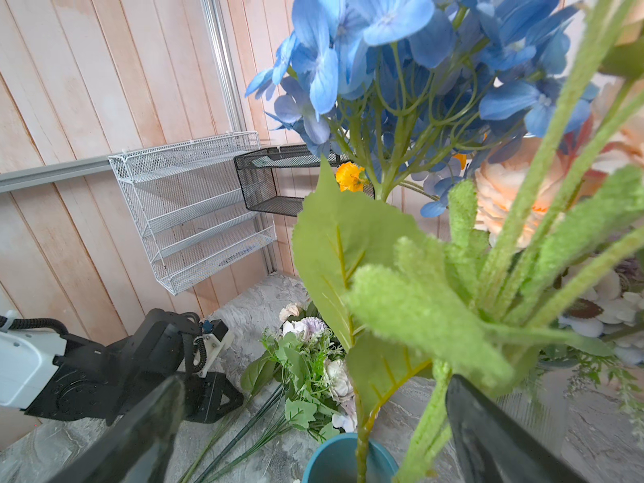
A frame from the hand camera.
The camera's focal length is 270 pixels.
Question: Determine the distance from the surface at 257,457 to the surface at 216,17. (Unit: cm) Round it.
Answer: 93 centimeters

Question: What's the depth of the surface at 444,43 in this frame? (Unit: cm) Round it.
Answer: About 11 centimeters from the camera.

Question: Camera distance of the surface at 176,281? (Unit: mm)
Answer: It's about 625 millimeters away.

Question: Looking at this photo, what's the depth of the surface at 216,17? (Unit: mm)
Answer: 690 millimeters from the camera.

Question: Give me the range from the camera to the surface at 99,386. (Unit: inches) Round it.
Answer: Approximately 12 inches.

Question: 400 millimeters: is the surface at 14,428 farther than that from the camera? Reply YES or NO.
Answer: YES

